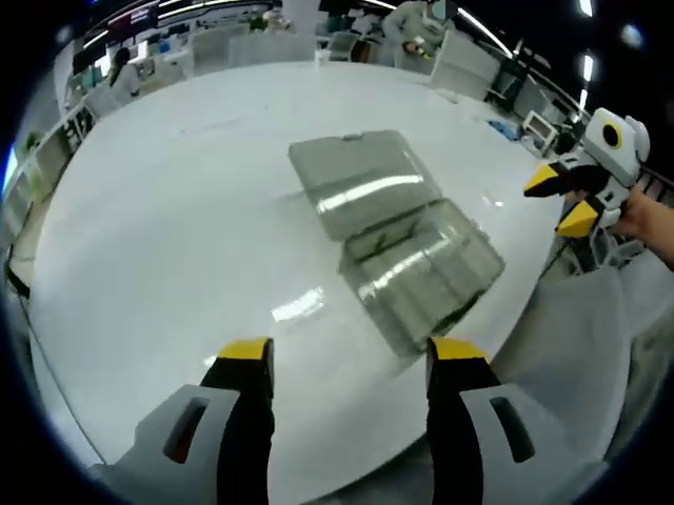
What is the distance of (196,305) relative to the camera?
0.588ft

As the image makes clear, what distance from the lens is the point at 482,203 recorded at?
0.358 meters

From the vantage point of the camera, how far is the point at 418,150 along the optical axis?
40.9 cm

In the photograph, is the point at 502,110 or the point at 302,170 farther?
the point at 502,110

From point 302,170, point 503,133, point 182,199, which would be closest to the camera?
point 302,170

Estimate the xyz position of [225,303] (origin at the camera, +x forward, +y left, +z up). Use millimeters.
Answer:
(188, 116, -57)

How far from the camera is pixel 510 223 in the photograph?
13.67 inches

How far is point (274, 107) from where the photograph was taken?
1.386ft

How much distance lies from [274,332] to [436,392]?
0.156 metres

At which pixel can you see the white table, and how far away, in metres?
(179, 210), 0.232 metres

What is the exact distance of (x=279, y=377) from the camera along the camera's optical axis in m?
0.163

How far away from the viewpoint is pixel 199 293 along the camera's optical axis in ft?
0.612

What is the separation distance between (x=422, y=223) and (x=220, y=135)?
1.261 ft

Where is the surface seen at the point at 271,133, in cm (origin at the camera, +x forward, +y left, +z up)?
(35.7, 13.7, 20.4)

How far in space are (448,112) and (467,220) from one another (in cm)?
65.9

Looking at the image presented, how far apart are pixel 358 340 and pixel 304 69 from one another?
0.935 m

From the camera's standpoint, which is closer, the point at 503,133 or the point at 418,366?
the point at 418,366

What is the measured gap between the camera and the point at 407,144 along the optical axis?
0.287 meters

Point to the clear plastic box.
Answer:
(395, 237)
